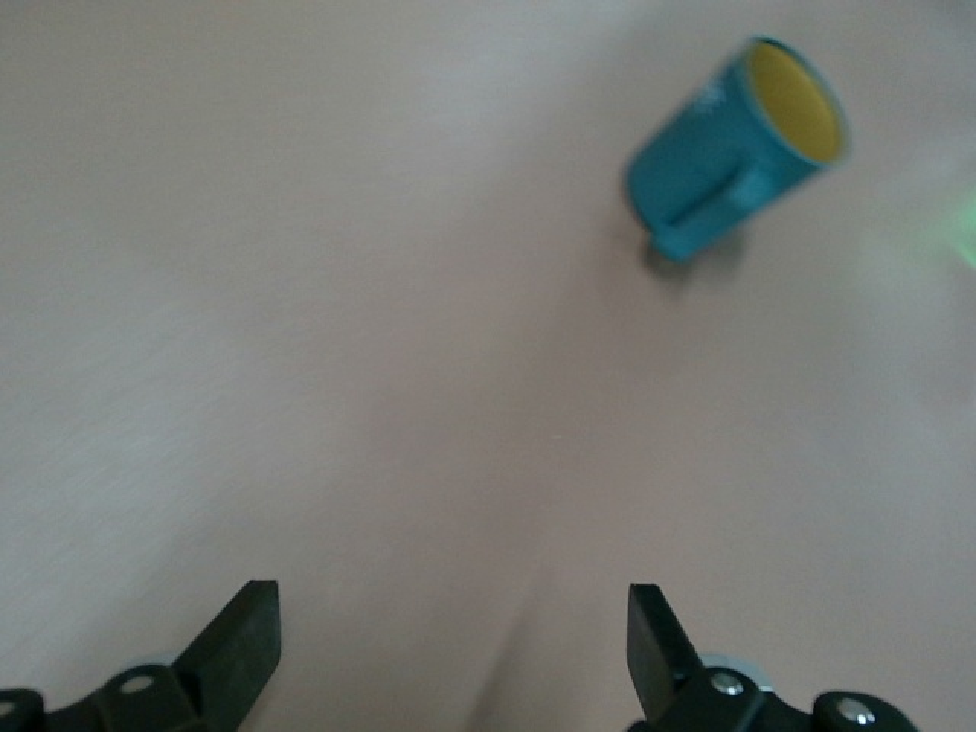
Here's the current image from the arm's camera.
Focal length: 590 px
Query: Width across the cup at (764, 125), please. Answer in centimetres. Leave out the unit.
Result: 7.1
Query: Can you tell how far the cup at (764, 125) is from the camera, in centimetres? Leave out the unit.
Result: 28.7
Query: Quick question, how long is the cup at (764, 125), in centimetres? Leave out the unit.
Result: 12.5
